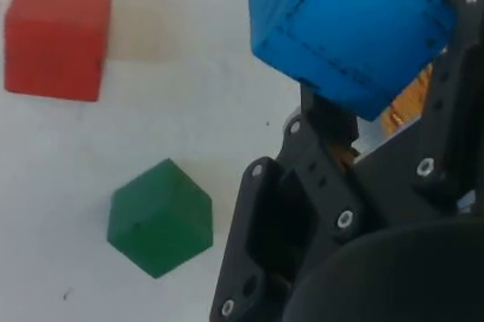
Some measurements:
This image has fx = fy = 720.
How wide does the hand have to open to take the green cube? Use millimeters. Reply in plain English.
Measured across, the green cube comes to 72mm.
i need the depth for the green cube
Use millimeters. Reply in plain English.
Looking through the camera, the green cube is about 464mm away.
